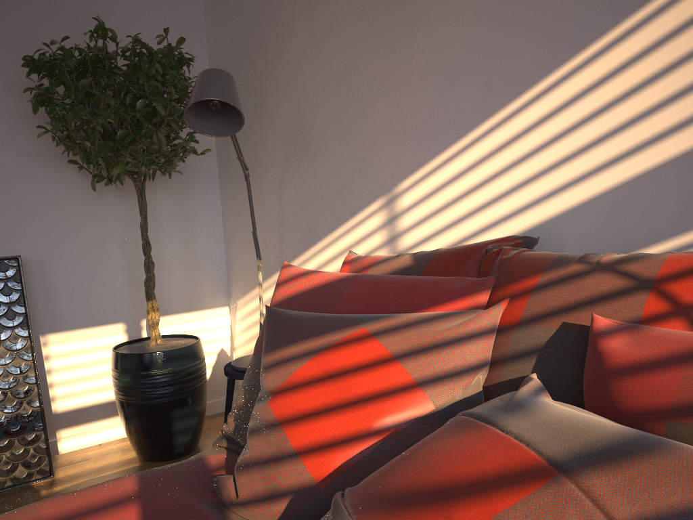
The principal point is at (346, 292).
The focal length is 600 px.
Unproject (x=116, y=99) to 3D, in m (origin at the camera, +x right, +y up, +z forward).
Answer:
(-0.93, 0.78, 2.42)

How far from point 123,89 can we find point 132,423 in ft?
4.88

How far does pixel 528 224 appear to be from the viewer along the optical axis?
174 cm

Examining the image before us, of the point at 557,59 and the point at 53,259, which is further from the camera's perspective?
the point at 53,259

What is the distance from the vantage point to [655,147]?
1417 mm

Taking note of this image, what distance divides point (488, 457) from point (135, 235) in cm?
277

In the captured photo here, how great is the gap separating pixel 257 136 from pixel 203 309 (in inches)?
41.2

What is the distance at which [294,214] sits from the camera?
9.14ft

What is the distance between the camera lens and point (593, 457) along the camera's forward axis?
2.34 ft

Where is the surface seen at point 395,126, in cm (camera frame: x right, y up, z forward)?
(18, 59, 215)

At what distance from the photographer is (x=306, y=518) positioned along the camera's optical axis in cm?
115

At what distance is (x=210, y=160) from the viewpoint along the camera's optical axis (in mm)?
3376

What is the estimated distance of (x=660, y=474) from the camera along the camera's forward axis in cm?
67

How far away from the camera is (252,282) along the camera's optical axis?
3.23 m

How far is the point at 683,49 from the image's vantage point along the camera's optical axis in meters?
1.34

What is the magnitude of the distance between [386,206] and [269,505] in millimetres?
1336

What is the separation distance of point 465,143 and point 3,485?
2.41m

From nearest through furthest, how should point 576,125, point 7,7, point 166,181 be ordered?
point 576,125 < point 7,7 < point 166,181

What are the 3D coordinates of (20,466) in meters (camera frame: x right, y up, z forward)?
(-1.45, -0.78, 2.67)

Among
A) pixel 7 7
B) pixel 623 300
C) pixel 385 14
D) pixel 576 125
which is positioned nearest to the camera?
pixel 623 300

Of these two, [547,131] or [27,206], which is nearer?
[547,131]

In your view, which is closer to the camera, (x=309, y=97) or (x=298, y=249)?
(x=309, y=97)

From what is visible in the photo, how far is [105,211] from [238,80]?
0.96 meters
